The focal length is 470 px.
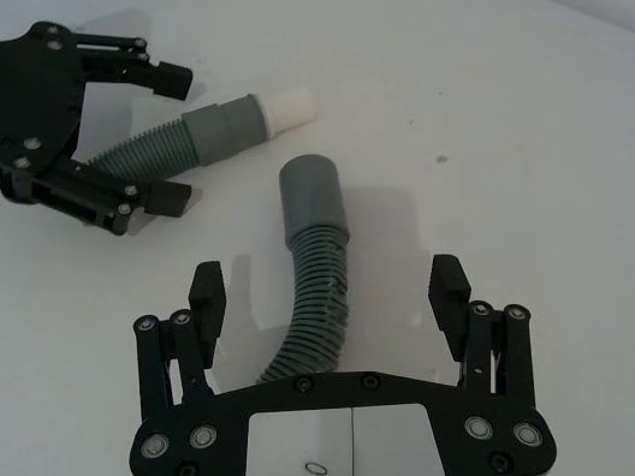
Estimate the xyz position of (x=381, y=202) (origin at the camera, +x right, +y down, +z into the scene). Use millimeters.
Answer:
(29, -16, 212)

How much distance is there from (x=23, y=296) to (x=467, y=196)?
0.201 meters

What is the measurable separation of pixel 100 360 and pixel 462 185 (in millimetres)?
171

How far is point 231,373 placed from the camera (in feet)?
0.597

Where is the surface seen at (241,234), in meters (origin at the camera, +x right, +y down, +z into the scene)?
(-0.034, -0.001, 0.210)

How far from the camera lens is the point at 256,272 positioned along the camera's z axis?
0.660ft

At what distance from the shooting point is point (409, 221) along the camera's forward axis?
0.677 feet

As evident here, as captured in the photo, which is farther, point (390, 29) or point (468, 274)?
point (390, 29)

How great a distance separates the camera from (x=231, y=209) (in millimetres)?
217

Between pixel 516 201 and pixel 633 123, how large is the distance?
7.5cm

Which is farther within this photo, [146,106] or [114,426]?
[146,106]

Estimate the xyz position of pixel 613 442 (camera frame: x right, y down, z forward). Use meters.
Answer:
(0.100, 0.069, 0.161)

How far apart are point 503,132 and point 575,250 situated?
6.6 cm

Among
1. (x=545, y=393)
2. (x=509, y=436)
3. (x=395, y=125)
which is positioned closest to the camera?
(x=509, y=436)

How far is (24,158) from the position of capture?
0.169m

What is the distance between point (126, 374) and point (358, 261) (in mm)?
103

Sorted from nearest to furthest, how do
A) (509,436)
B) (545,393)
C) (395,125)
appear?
(509,436)
(545,393)
(395,125)

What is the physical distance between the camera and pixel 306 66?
258 millimetres

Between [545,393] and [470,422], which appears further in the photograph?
[545,393]

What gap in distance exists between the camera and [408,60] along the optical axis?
0.254 metres

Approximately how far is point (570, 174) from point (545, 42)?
0.089 m

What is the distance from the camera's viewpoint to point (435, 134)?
228 millimetres

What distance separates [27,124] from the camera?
0.173 metres
